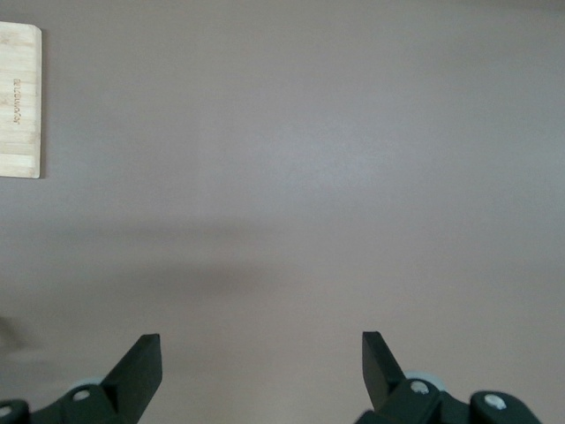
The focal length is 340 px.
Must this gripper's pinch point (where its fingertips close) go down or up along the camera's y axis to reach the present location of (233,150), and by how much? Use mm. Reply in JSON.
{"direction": "up", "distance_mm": 166}

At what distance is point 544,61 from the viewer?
59.1 centimetres

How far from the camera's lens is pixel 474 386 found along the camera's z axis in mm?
628

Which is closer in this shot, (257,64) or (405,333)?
(257,64)

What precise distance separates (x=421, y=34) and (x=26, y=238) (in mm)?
754

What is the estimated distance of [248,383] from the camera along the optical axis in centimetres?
60.8

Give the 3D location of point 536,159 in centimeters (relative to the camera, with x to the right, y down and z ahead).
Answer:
(44.9, -9.6, 60.3)

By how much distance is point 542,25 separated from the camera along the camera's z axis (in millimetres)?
587

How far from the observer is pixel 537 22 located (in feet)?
1.92

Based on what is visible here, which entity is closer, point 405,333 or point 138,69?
point 138,69

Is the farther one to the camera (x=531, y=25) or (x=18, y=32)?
(x=531, y=25)

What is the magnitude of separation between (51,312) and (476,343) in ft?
2.48

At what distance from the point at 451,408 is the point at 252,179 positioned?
1.662ft

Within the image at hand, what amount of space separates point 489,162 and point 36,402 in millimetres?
897

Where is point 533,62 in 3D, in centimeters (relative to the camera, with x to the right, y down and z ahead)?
(43.4, -26.4, 59.1)

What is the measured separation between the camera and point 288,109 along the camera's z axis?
57.7 centimetres

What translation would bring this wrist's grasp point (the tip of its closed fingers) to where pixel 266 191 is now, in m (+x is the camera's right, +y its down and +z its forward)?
(-0.021, -0.098, 0.421)

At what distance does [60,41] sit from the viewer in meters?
0.55

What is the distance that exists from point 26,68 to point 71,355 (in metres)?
0.48

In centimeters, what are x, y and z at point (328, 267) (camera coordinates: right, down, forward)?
(7.7, 9.4, 60.0)

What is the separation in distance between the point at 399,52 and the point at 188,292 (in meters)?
0.55

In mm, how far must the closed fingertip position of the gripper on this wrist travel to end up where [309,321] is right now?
464

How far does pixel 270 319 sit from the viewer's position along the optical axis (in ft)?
1.97

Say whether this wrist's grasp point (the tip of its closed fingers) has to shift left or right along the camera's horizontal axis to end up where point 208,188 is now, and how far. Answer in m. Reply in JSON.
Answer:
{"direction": "left", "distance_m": 0.118}

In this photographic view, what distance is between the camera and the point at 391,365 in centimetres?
11.9
